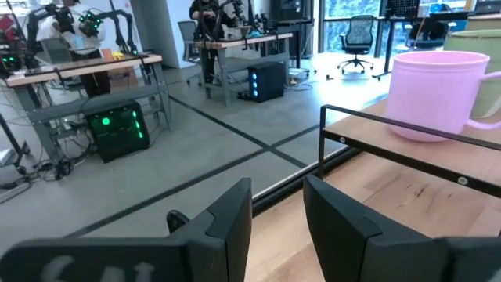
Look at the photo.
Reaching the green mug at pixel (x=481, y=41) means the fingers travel 256 millimetres to the right, 67 millimetres up and 221 millimetres forward.
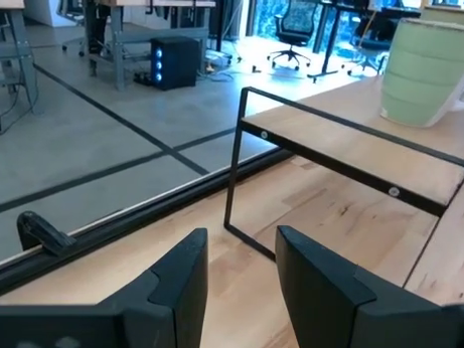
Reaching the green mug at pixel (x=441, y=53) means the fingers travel 218 millimetres to the right, 68 millimetres up and 250 millimetres forward.
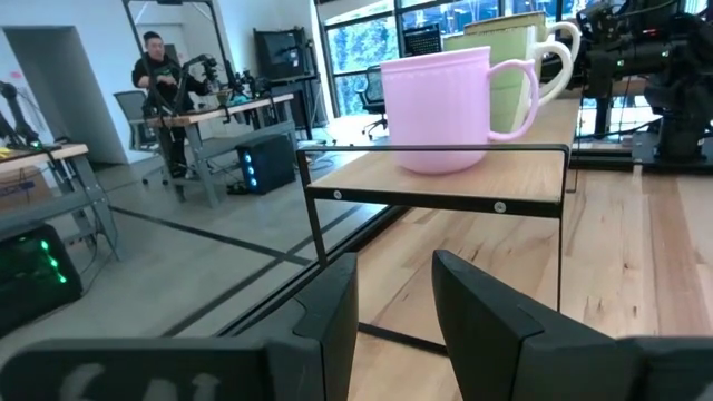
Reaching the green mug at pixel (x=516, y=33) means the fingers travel 124 millimetres to the right, 88 millimetres up and 246 millimetres forward.
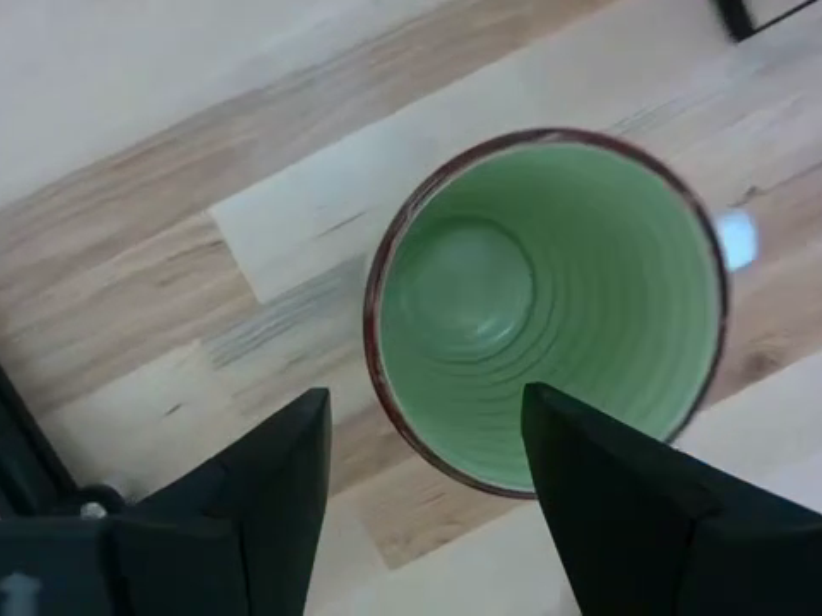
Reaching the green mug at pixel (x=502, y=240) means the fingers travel 38 millimetres to the right, 9 millimetres up and 111 millimetres forward.
